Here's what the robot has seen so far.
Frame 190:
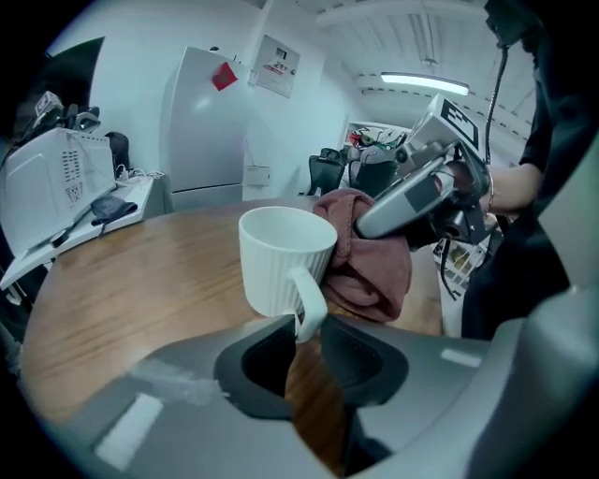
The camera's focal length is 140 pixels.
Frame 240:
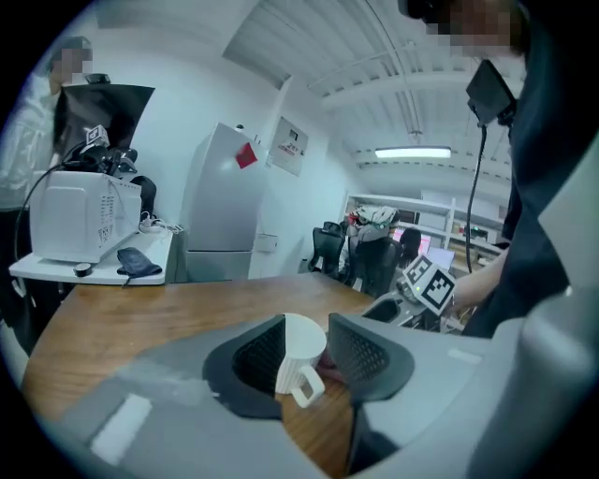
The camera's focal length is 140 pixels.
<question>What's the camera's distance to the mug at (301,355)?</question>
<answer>About 14.9 cm.</answer>
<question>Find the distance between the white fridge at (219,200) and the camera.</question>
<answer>About 85.5 cm.</answer>
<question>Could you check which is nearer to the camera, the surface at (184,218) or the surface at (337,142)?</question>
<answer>The surface at (184,218).</answer>
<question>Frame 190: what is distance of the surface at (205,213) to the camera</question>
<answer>About 33.2 cm.</answer>
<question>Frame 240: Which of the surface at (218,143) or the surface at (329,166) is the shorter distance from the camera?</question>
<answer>The surface at (218,143).</answer>
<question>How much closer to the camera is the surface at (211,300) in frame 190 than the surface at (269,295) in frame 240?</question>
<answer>30.3 cm.</answer>
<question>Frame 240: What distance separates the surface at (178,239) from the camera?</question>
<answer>About 81.7 cm.</answer>
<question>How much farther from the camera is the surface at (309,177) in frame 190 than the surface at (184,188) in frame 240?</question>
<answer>104.2 cm.</answer>
